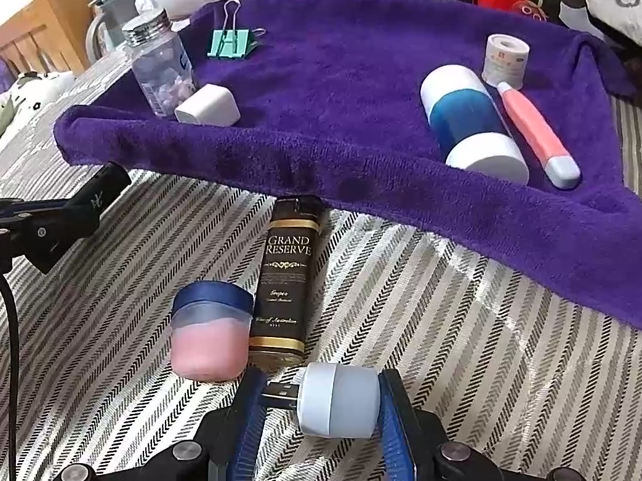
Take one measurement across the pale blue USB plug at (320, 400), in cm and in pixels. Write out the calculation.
Real size ≈ 2.2 cm
Endpoints: (320, 436), (322, 362)
Size in the image = √((322 - 320)² + (436 - 362)²) = 74 px
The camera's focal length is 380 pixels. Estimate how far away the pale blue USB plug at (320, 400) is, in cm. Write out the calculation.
Distance from the camera = focal length × real size / size in the image = 380 × 2.2 / 74 = 11.3 cm
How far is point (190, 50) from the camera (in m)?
0.272
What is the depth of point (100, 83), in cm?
33.2
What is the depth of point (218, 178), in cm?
19.4
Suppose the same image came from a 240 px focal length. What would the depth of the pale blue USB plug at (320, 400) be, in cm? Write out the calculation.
Distance from the camera = focal length × real size / size in the image = 240 × 2.2 / 74 = 7.1 cm
